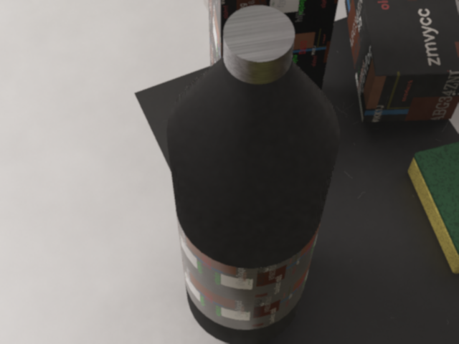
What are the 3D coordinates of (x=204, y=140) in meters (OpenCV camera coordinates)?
(-0.012, -0.015, 0.367)

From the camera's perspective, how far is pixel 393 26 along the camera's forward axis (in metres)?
0.637

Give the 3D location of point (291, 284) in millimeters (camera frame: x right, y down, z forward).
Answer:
(39, 71, 494)

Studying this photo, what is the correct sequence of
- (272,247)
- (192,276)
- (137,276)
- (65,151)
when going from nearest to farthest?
(272,247) < (192,276) < (137,276) < (65,151)

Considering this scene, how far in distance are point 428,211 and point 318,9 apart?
0.693 ft

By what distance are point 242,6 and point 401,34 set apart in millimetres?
197

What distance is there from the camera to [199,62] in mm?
705

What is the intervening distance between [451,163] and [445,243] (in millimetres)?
64

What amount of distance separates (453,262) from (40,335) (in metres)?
0.317

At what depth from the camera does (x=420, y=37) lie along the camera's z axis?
24.89 inches

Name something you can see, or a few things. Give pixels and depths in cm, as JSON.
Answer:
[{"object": "bottle", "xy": [250, 179], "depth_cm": 36.7}]

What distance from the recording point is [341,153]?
66.0cm

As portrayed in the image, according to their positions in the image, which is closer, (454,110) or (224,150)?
(224,150)

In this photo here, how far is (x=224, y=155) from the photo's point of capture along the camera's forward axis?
36.4cm

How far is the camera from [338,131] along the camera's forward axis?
395mm

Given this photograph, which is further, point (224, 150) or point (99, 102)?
point (99, 102)

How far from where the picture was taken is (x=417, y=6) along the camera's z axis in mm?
648

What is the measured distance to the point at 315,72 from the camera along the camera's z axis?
559 mm
